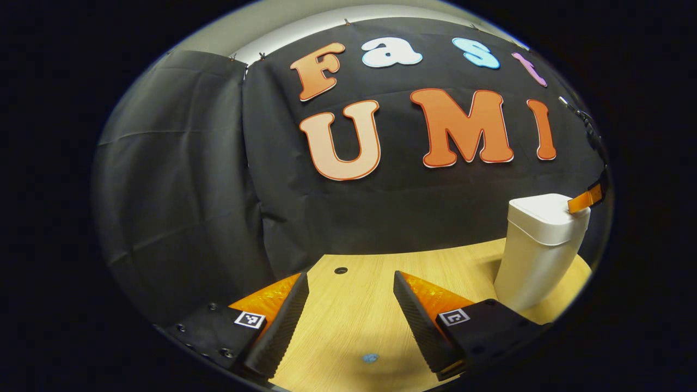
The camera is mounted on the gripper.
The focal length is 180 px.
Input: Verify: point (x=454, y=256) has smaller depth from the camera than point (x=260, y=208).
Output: Yes
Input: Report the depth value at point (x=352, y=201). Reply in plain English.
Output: Point (x=352, y=201) lies at roughly 63.7 cm from the camera.
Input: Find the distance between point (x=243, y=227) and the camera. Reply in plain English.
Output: The estimated depth of point (x=243, y=227) from the camera is 64.3 cm.
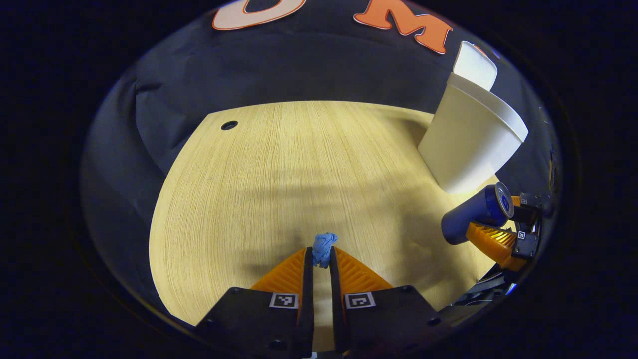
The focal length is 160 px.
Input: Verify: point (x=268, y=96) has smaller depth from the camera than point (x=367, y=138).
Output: No
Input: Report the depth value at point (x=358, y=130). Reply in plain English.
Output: Point (x=358, y=130) lies at roughly 32.6 cm from the camera.
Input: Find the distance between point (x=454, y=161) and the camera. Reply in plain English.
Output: The estimated depth of point (x=454, y=161) from the camera is 19.6 cm.
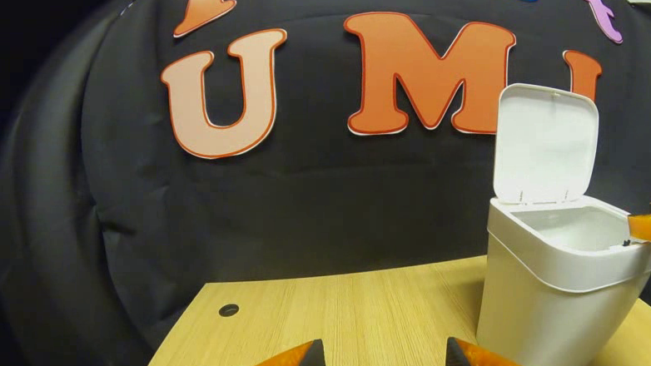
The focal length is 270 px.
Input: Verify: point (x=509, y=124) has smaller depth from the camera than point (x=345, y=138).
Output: Yes
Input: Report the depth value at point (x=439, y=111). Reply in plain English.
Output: Point (x=439, y=111) lies at roughly 48.5 cm from the camera.
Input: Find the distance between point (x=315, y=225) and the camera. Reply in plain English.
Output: The estimated depth of point (x=315, y=225) from the camera is 58.6 cm.
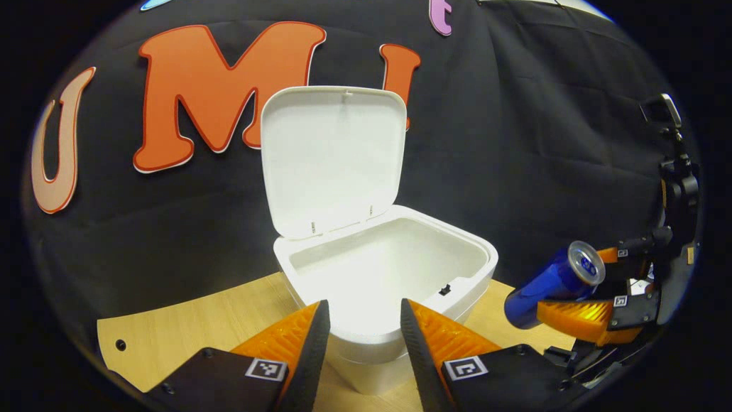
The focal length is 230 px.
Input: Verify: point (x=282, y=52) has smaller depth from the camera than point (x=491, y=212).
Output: Yes
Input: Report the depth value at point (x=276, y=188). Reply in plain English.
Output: Point (x=276, y=188) lies at roughly 23.0 cm from the camera.
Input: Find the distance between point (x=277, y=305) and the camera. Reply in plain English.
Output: The estimated depth of point (x=277, y=305) from the camera is 45.9 cm.
